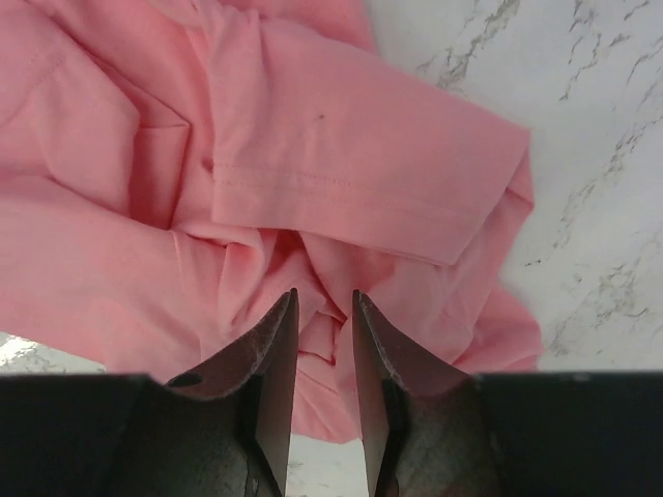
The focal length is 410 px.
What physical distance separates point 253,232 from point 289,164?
3.1 centimetres

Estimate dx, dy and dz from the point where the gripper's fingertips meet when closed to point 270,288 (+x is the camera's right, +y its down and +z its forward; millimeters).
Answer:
(-23, -4, 21)

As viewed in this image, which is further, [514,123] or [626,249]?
[626,249]

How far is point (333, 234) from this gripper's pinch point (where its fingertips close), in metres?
0.03

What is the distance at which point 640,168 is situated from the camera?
0.21 metres

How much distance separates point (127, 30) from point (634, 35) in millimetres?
229

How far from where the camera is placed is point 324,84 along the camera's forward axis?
15.4 cm

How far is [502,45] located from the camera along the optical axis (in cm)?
18.5

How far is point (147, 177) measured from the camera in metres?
0.18

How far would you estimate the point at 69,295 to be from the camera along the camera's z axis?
0.20 metres

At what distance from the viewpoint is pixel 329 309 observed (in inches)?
7.11

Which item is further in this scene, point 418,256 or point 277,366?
point 418,256

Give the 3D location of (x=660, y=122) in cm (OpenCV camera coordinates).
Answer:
(16.8, -6.4, 20.3)

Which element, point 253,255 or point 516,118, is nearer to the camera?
point 253,255

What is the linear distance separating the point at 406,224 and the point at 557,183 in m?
0.10

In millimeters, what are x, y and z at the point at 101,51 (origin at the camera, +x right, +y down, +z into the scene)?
(-96, -83, 168)

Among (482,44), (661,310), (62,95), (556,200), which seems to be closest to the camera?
(62,95)

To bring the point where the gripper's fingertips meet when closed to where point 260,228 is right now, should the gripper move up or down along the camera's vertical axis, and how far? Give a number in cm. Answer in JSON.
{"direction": "up", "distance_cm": 2.9}

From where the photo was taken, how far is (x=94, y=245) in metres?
0.17

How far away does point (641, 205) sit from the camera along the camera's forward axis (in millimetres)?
217

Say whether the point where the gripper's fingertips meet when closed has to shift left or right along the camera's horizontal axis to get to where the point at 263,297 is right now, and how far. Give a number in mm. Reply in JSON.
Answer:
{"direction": "left", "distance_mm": 26}

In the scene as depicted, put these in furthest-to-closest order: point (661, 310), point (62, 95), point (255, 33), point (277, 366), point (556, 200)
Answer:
1. point (661, 310)
2. point (556, 200)
3. point (62, 95)
4. point (255, 33)
5. point (277, 366)

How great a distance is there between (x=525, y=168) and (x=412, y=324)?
0.10 m

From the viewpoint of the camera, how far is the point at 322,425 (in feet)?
0.77

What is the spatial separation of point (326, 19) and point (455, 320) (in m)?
0.15

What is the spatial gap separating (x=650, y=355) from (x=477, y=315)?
13.8 cm

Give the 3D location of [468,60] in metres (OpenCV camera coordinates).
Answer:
(0.064, -0.087, 0.185)
